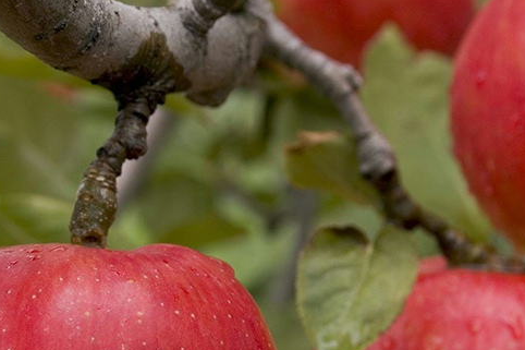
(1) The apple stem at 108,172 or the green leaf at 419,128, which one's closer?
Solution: the apple stem
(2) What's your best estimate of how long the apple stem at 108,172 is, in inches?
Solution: 1.3 inches
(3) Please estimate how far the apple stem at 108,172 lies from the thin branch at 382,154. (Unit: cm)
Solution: 9.7 centimetres
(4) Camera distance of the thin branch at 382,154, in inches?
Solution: 16.5 inches
